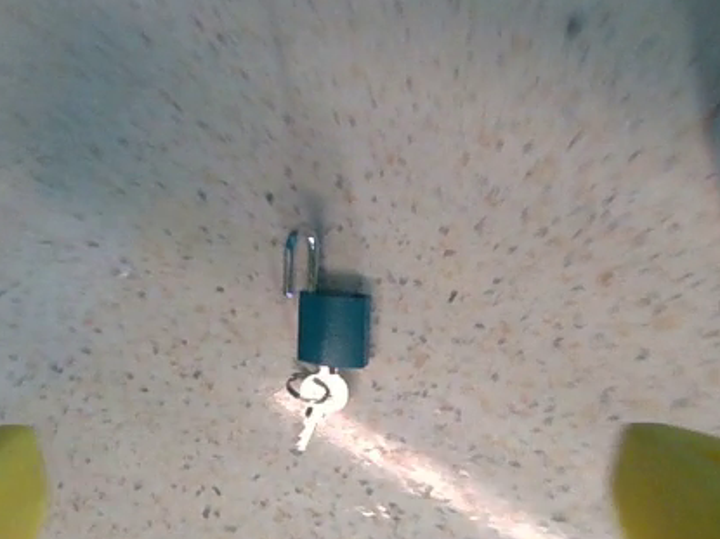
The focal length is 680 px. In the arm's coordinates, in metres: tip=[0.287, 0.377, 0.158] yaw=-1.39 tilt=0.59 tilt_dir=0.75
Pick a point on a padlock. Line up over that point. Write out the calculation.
Padlock: pixel (335, 318)
Spot straight below the gripper: (470, 323)
Error right in the picture: about -0.042 m
Error up in the picture: about 0.002 m
Picture right, in the arm's axes = (cos(yaw), sin(yaw)) = (cos(-1.39), sin(-1.39)) = (0.180, -0.984)
Picture up, in the arm's axes = (-sin(yaw), cos(yaw)) = (0.984, 0.180)
Move = error right * picture right + error up * picture up = -0.042 * (0.180, -0.984) + 0.002 * (0.984, 0.180) = (-0.006, 0.042) m
Goal = tip + move = (0.287, 0.377) + (-0.006, 0.042) = (0.281, 0.419) m
Length of the move = sqrt((-0.006)^2 + 0.042^2) = 0.042 m
Lined up already (within 0.02 m)? 0.042 >= 0.02, so no
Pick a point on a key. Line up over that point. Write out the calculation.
Key: pixel (327, 387)
Spot straight below the gripper: (470, 323)
Error right in the picture: about -0.051 m
Error up in the picture: about -0.024 m
Picture right, in the arm's axes = (cos(yaw), sin(yaw)) = (cos(-1.39), sin(-1.39)) = (0.180, -0.984)
Picture up, in the arm's axes = (-sin(yaw), cos(yaw)) = (0.984, 0.180)
Move = error right * picture right + error up * picture up = -0.051 * (0.180, -0.984) + (-0.024) * (0.984, 0.180) = (-0.033, 0.046) m
Goal = tip + move = (0.287, 0.377) + (-0.033, 0.046) = (0.254, 0.423) m
Length of the move = sqrt((-0.033)^2 + 0.046^2) = 0.057 m
Lined up already (within 0.02 m)? 0.057 >= 0.02, so no
